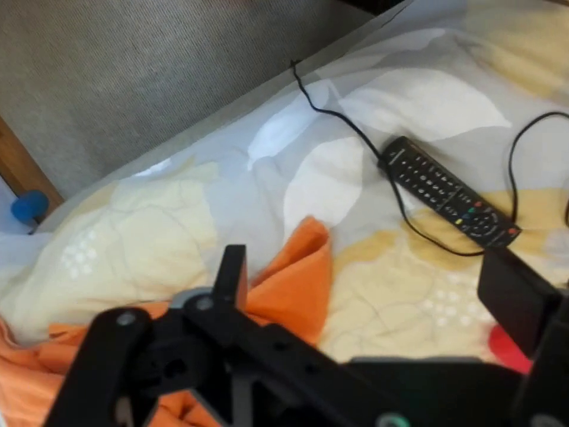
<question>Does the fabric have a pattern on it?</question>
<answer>Yes, it has a pattern of flowers and leaves.</answer>
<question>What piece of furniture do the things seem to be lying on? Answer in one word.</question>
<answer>Bed</answer>
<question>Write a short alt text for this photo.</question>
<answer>A black gripper is above floral fabric with a remote control, a dark cord and an orange cloth on it.</answer>
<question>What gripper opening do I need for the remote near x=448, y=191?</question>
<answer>5.0 centimeters.</answer>
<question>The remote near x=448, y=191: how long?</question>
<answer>21.1 centimeters.</answer>
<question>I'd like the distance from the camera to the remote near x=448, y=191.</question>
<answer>54.9 centimeters.</answer>
